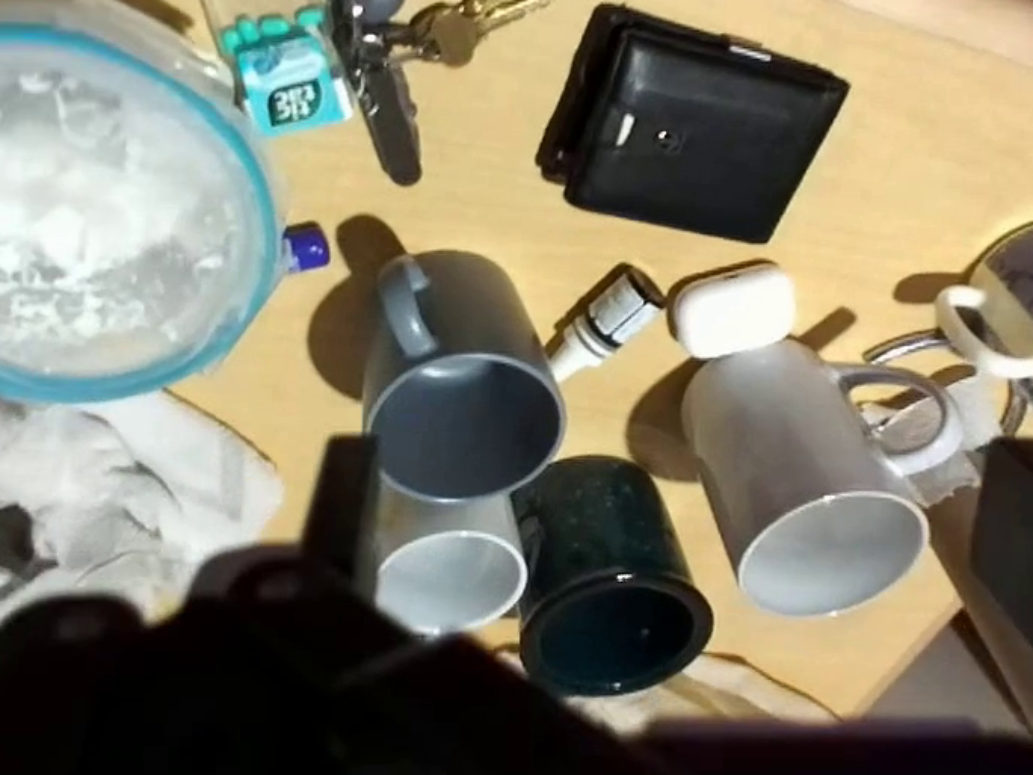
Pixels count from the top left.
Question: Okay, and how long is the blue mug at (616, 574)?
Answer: 13.2 cm, roughly.

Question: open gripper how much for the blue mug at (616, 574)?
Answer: It measures about 8.3 cm.

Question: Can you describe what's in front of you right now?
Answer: I see a cluttered light wooden table with several mugs, a black wallet, keys, a small box of mints, a small white case and a round container with a blue rim.

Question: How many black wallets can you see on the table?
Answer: There is one black wallet.

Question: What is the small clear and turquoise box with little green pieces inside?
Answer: A box of Tic Tac mints

